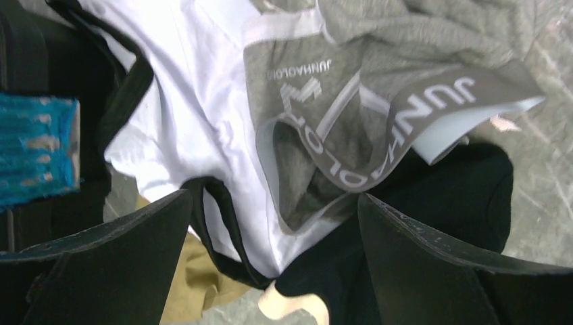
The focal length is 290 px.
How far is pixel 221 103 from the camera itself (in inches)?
9.64

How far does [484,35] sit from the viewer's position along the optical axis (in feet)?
0.586

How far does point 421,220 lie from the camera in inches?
7.17

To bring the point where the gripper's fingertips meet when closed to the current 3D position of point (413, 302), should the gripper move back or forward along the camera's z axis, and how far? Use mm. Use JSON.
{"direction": "back", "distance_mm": 64}

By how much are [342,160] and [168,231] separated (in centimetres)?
13.4

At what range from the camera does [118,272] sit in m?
0.086

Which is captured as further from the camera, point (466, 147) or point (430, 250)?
point (466, 147)

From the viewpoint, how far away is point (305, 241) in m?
0.236

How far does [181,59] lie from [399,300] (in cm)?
24.2

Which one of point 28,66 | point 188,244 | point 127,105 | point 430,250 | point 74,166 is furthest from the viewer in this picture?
point 188,244

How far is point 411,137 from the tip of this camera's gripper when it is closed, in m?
0.081

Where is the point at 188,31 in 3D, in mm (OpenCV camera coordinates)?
(-83, -113, 247)

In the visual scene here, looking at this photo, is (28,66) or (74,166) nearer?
(28,66)

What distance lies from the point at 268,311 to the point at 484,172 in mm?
188

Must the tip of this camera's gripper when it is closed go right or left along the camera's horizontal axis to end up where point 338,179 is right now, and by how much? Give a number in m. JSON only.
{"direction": "right", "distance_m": 0.040}

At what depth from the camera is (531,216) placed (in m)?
0.213

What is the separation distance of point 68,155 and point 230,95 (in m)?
0.126

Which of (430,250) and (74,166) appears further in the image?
(74,166)

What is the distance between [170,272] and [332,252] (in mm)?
106

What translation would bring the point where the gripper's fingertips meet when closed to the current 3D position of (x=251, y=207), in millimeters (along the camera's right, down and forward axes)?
(-24, 20, 106)

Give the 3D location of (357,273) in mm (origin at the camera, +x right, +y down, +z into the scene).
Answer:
(48, 73, 196)

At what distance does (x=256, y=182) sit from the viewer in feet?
0.825

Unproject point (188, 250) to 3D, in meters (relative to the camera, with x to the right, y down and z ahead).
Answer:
(-0.088, 0.078, 0.265)

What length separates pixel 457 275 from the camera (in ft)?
0.209

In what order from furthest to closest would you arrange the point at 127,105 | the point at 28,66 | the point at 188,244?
the point at 188,244, the point at 127,105, the point at 28,66

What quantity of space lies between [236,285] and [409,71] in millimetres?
224

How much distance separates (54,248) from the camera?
7.5 centimetres
